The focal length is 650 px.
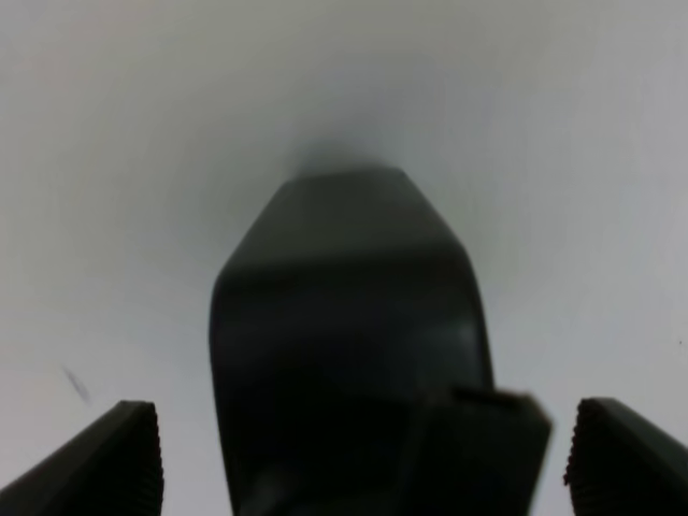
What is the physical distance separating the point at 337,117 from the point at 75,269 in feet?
0.276

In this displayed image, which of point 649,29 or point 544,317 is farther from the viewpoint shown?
point 544,317

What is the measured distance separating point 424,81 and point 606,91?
48 mm

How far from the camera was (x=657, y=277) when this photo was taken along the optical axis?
185 millimetres

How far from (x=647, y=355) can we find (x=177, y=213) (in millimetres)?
140

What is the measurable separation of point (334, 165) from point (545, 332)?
0.255 ft

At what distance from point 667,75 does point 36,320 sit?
0.603ft

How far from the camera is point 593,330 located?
0.190 metres

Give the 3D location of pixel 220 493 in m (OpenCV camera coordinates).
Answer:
(-0.038, 0.074, 0.204)

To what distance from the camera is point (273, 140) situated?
174 mm

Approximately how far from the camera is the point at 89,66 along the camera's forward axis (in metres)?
0.169

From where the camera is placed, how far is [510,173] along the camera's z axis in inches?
6.97

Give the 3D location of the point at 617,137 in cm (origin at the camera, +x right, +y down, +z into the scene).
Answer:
(7.3, -3.1, 17.5)

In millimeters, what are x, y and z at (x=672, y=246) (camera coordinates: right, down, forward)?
(91, -2, 183)

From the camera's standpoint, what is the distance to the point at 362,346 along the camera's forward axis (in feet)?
0.310

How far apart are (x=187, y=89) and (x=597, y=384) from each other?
14.3cm

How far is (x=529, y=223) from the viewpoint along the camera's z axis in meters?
0.181

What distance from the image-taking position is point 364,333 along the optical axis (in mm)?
94

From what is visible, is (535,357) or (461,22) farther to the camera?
(535,357)

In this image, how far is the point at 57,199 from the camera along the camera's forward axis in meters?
0.178

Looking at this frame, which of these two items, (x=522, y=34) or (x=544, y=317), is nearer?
(x=522, y=34)
